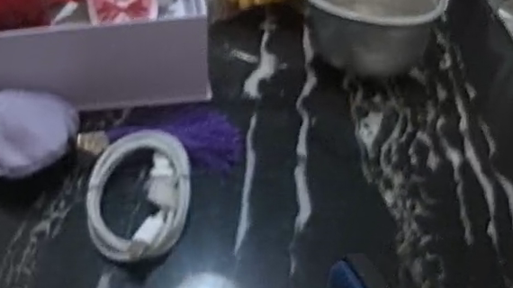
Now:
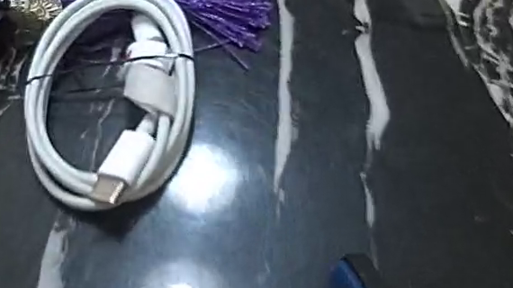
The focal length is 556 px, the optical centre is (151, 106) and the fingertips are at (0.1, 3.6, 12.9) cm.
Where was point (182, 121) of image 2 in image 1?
[181, 212]
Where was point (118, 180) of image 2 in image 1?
[142, 243]
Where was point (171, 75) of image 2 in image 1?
[176, 187]
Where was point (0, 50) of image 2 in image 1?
[68, 169]
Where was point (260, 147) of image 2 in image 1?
[227, 232]
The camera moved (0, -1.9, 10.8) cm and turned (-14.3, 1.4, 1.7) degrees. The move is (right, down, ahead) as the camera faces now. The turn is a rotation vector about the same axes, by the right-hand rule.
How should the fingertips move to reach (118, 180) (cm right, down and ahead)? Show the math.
Same point in image 1: (142, 243)
Lens distortion: small
Corrected for the turn = (142, 243) rotated by (14.3, -1.4, -1.7) degrees = (131, 102)
Shift in y = 102 - 180 = -78 px
Pixels from centre = 102 - 106 = -4 px
Depth = (focal length * move down - pixels from centre * move ahead) / shift = (556 * (-1.9) - (-4) * 10.8) / (-78) = (-1056.4 - (-43.2)) / (-78) = -1013.2 / (-78) = 13.0 cm
Right of the camera = (x - centre x) * depth / focal length = (118 - 151) * 13.0 / 556 = -0.8 cm
Down from the camera = (y - centre y) * depth / focal length = (180 - 106) * 13.0 / 556 = 1.7 cm
Offset = (right, down, depth) - fingertips = (-0.8, 1.7, 13.0) - (0.1, 3.6, 12.9) = (-0.9, -1.9, 0.1) cm
Between the fingers? maybe
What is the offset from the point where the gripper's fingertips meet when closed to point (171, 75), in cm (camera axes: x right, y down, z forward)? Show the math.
Same point in image 1: (176, 187)
Lens distortion: small
Corrected for the turn = (176, 187) rotated by (14.3, -1.4, -1.7) degrees = (163, 47)
Shift in y = 47 - 75 = -28 px
Pixels from centre = 47 - 106 = -59 px
Depth = (focal length * move down - pixels from centre * move ahead) / shift = (556 * (-1.9) - (-59) * 10.8) / (-28) = (-1056.4 - (-637.2)) / (-28) = -419.2 / (-28) = 15.0 cm
Right of the camera = (x - centre x) * depth / focal length = (171 - 151) * 15.0 / 556 = 0.5 cm
Down from the camera = (y - centre y) * depth / focal length = (75 - 106) * 15.0 / 556 = -0.8 cm
Offset = (right, down, depth) - fingertips = (0.5, -0.8, 15.0) - (0.1, 3.6, 12.9) = (0.4, -4.4, 2.1) cm
Between the fingers? no
